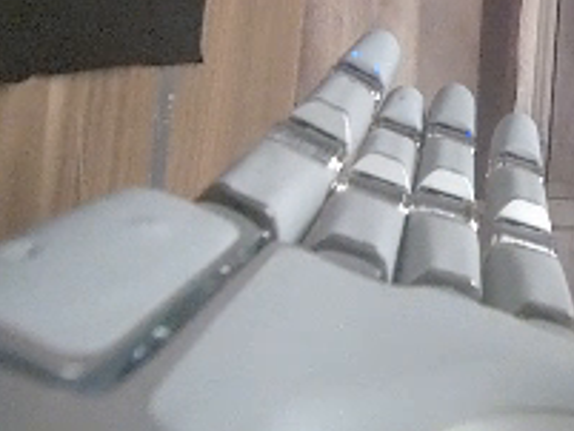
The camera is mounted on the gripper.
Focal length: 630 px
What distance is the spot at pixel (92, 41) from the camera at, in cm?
27.6 cm

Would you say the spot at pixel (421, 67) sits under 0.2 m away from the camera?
no

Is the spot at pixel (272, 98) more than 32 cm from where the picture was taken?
yes

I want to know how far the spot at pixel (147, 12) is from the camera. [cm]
31.1 cm

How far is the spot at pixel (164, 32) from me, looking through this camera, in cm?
32.8 cm

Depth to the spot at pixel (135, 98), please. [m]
0.322 m

